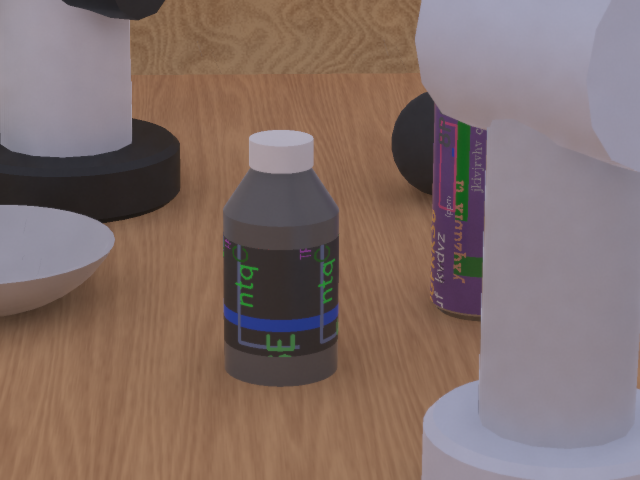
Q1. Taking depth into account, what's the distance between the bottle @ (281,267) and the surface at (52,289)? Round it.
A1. Roughly 15 cm

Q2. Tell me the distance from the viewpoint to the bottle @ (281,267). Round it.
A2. Roughly 94 cm

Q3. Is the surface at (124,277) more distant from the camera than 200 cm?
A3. No

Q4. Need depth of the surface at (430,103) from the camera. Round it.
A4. Roughly 123 cm

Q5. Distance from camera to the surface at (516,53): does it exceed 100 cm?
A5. No

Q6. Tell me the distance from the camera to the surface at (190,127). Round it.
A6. Roughly 142 cm

